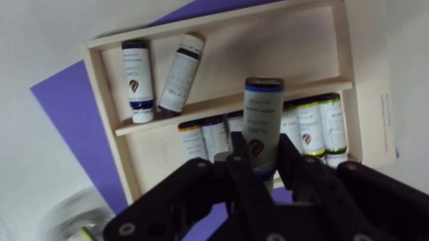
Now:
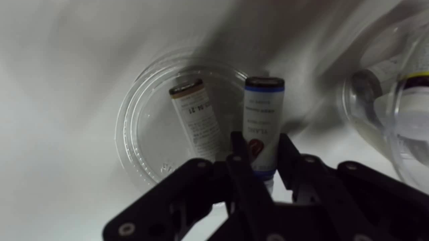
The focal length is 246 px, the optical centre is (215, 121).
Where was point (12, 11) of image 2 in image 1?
out of view
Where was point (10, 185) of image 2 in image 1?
out of view
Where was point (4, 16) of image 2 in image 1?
out of view
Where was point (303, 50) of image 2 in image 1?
[33, 217]
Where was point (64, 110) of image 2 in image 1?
out of view
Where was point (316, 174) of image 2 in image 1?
on the gripper
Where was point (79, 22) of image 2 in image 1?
out of view
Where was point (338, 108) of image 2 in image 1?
out of view
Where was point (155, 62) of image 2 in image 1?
out of view
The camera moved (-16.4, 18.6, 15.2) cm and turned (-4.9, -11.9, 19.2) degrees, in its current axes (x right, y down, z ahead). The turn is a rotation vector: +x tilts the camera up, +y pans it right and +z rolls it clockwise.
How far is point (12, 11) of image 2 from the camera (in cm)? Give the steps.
Match in image 1: out of view, so can't triangulate
Depth ≈ 17.7 cm
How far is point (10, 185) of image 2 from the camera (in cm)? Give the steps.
Match in image 1: out of view, so can't triangulate
Depth ≈ 21.6 cm
